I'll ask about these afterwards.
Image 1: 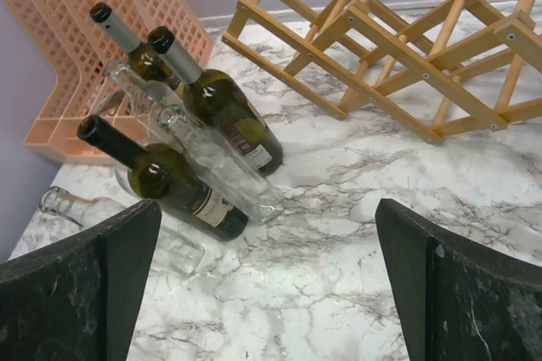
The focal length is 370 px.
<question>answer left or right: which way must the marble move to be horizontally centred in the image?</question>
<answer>left</answer>
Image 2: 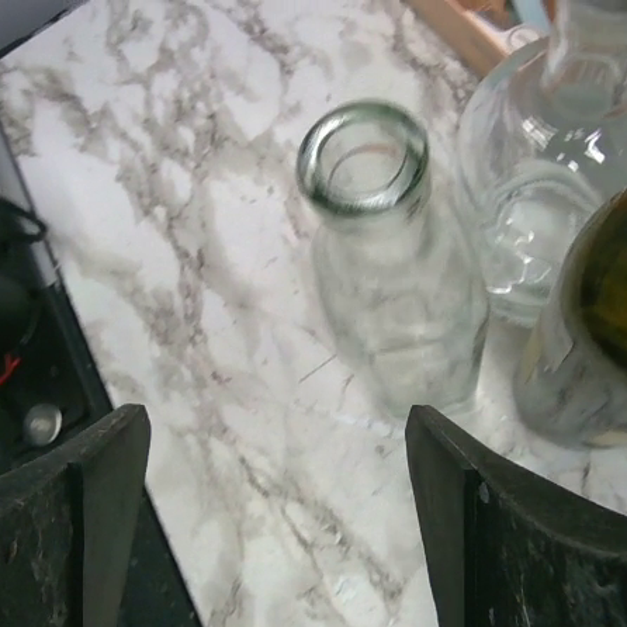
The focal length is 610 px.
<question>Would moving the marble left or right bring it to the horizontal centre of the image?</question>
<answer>right</answer>
